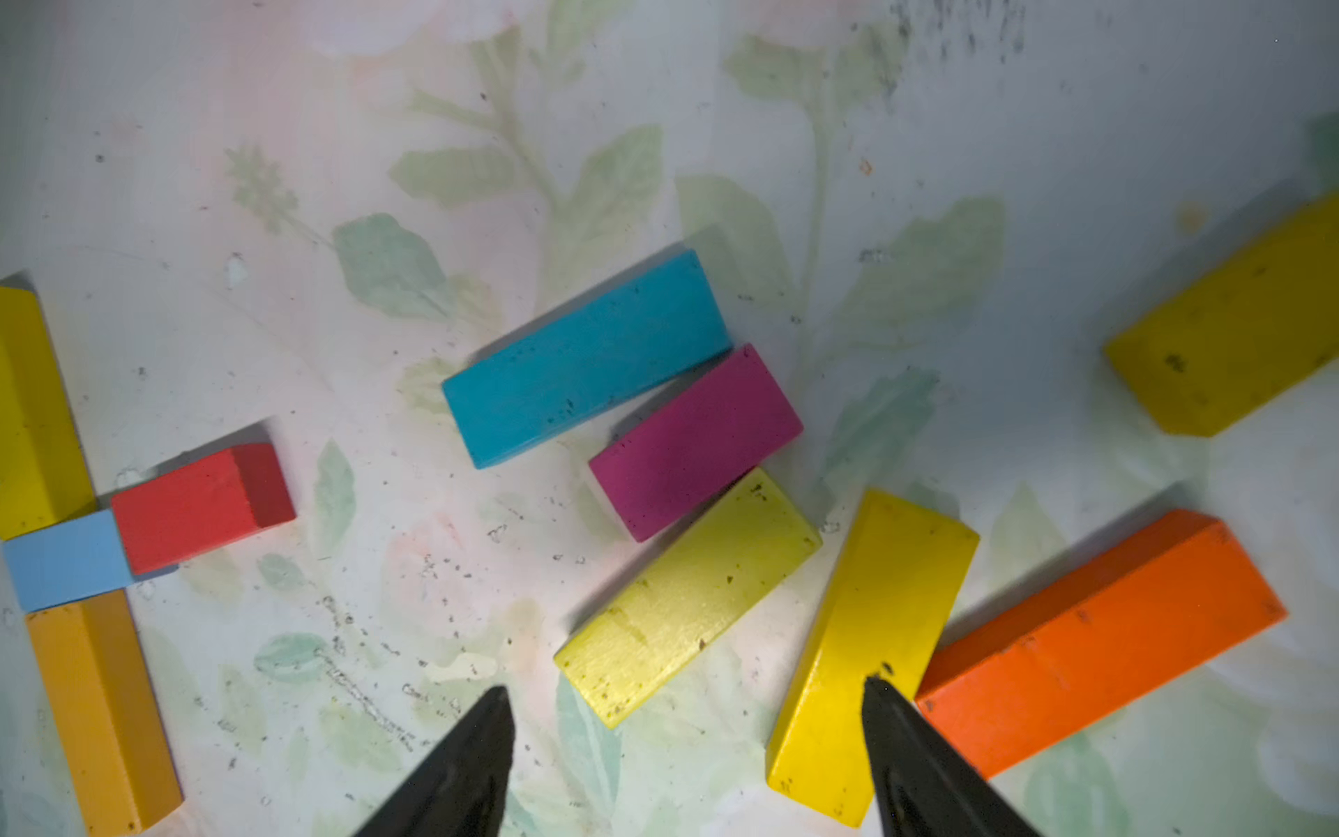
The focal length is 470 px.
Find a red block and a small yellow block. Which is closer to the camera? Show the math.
Red block: pixel (220, 498), depth ≈ 16.7 cm
Small yellow block: pixel (750, 538), depth ≈ 13.8 cm
Compare the depths: 13.8 < 16.7
Answer: small yellow block
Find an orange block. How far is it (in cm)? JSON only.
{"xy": [1174, 597], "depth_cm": 12.2}
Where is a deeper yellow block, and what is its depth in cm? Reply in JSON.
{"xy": [899, 573], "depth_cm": 13.2}
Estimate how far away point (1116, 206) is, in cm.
12.9
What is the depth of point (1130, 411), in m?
0.132
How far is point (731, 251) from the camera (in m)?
0.146
